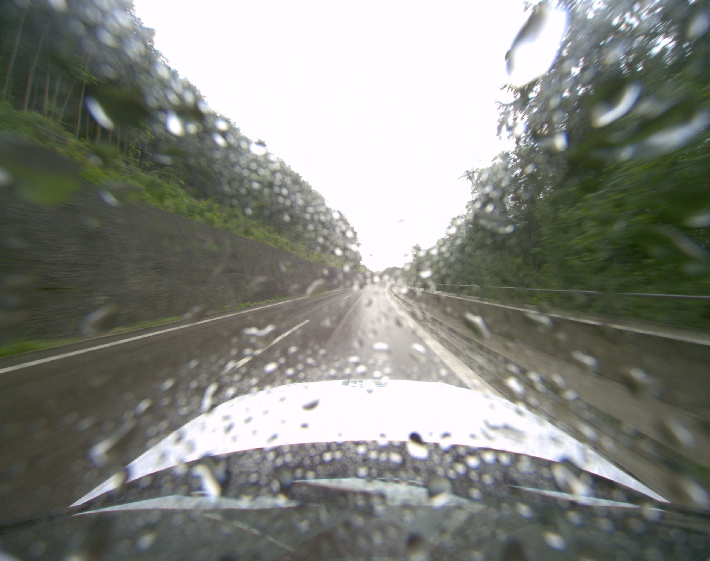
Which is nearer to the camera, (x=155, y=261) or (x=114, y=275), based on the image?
(x=114, y=275)

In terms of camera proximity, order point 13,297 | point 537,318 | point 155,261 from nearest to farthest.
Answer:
point 537,318 → point 13,297 → point 155,261

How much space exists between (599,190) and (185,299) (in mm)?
14993

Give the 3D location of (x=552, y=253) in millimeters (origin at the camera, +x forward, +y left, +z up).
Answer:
(12460, -9023, 1171)

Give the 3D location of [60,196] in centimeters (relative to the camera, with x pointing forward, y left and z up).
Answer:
(808, 911, 247)

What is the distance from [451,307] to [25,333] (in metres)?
11.4

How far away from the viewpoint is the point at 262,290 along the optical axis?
20.1m

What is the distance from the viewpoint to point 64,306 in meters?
7.09

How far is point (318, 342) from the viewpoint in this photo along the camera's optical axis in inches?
258

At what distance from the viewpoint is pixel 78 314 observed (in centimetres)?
738

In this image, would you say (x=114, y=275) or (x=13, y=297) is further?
(x=114, y=275)

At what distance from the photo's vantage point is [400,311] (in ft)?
41.9

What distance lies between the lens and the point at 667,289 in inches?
237

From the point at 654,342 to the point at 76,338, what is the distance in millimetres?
10983

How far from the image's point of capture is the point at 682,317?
5540 mm

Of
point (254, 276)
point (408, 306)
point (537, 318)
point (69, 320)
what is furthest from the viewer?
point (254, 276)

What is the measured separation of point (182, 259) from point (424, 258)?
4218 cm

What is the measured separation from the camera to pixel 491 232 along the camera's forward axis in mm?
33877

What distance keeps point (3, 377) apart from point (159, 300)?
5.24 m

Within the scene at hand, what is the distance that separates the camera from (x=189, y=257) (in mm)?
13295

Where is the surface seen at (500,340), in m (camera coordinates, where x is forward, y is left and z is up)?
(5.75, -3.04, -1.31)

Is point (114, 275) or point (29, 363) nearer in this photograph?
point (29, 363)

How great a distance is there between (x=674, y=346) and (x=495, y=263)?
1770 cm
